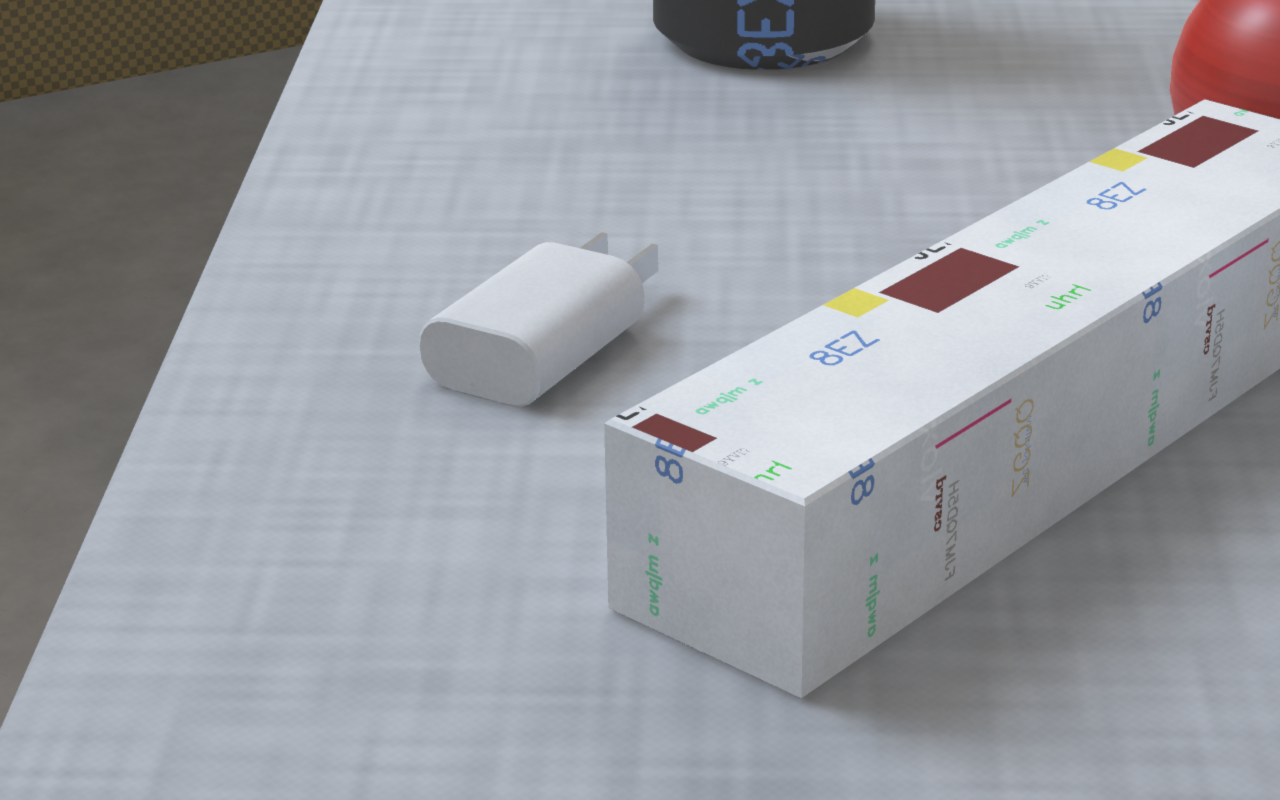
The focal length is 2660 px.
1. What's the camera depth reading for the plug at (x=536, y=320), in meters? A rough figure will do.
0.53
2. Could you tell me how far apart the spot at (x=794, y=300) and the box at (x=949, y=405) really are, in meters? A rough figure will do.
0.13
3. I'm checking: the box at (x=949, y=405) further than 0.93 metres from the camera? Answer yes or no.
no
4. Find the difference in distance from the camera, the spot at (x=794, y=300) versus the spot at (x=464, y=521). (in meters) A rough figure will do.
0.08
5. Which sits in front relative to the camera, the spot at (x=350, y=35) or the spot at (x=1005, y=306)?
spot at (x=1005, y=306)
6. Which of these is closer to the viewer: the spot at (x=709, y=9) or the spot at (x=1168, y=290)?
spot at (x=1168, y=290)
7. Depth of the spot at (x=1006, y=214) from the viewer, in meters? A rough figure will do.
0.52
